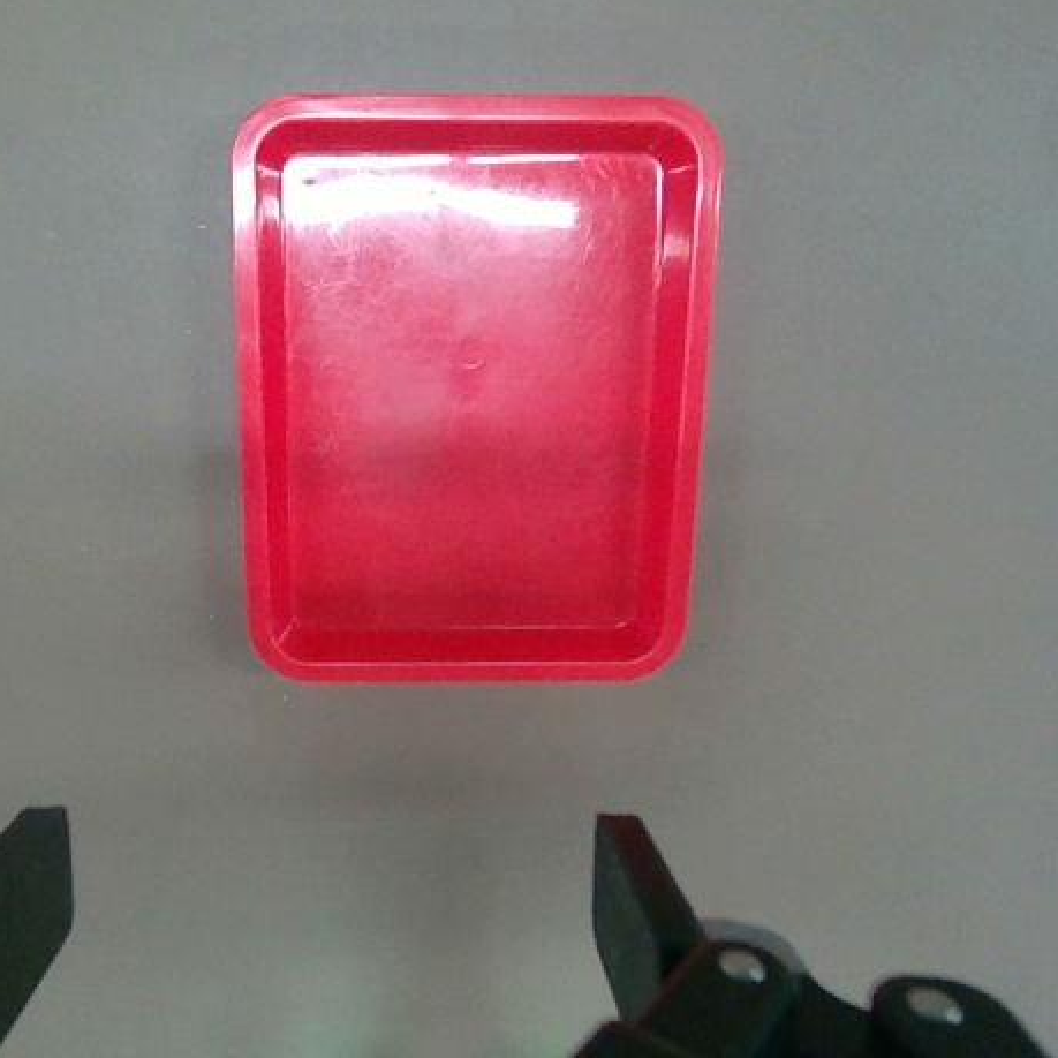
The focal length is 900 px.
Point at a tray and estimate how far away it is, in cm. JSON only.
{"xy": [473, 275], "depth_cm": 51.6}
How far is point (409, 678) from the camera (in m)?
0.54
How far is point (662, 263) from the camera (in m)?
0.51
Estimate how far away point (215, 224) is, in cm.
51.2
